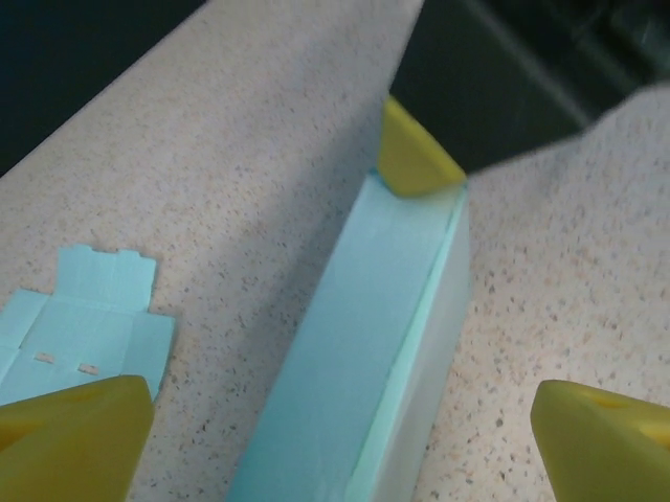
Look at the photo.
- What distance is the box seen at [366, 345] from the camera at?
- Around 12.6 cm
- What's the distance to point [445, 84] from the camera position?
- Around 11.7 cm
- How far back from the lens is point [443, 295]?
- Around 14.5 cm
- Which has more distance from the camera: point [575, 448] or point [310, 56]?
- Point [310, 56]
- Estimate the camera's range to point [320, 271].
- Around 26.8 cm
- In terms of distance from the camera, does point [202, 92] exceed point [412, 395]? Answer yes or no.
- Yes
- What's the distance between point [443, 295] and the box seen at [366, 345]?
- Around 3.7 cm
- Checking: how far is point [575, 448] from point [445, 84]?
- Around 9.6 cm
